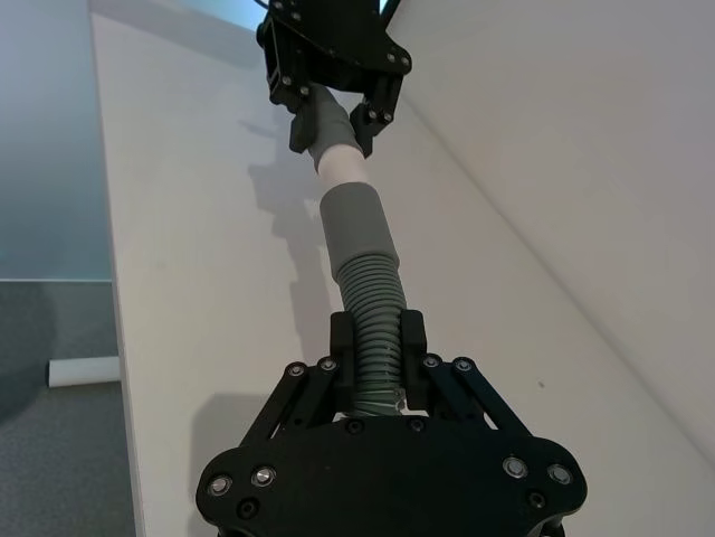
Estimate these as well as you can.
Now determine: the white tube at pixel 79,373 or the spot at 698,345, which is farther from the camera?
(A) the spot at 698,345
(B) the white tube at pixel 79,373

(B) the white tube at pixel 79,373

The spot at 74,20 — depth?
(A) 682 mm
(B) 238 mm
(C) 480 mm
(D) 338 mm

(A) 682 mm

Does the camera see the spot at 137,346 from a shorter distance than the spot at 417,489?
(A) No
(B) Yes

(A) No

